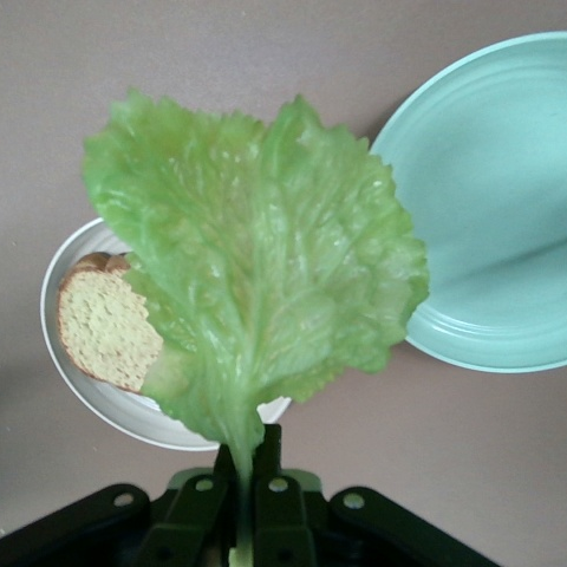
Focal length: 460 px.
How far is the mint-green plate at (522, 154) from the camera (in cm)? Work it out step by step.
True size ≈ 19.8 cm
Edges: (516, 38), (516, 371)
Size in pixels = 371 - 38 = 333 px
Depth = focal length × true size / size in pixels = 460 × 19.8 / 333 = 27.4 cm
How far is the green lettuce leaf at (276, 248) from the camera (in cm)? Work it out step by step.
True size ≈ 8.8 cm
Edges: (134, 287), (406, 213)
Size in pixels = √((406 - 134)² + (287 - 213)²) = 282 px
Depth = focal length × true size / size in pixels = 460 × 8.8 / 282 = 14.4 cm
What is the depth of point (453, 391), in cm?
34.1
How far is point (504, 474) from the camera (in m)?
0.362
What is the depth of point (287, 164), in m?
0.136
